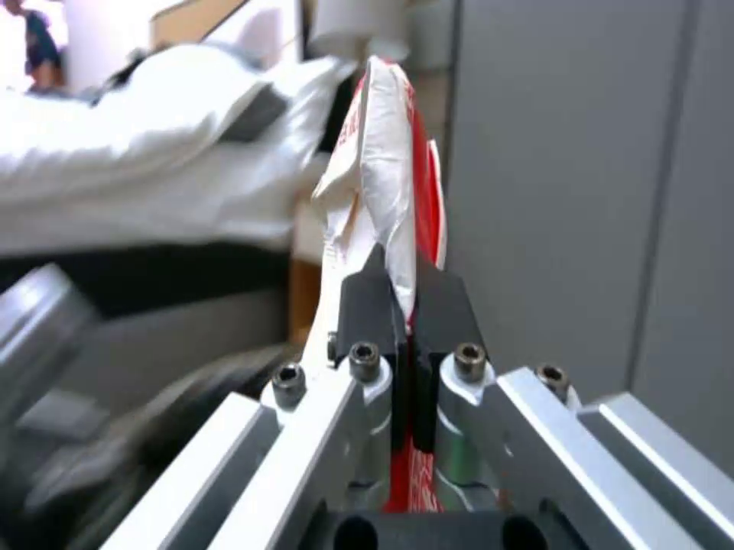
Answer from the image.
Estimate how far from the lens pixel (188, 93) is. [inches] 39 in
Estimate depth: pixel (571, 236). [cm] 99 cm
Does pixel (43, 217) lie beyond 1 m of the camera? no
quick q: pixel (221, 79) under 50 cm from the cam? no
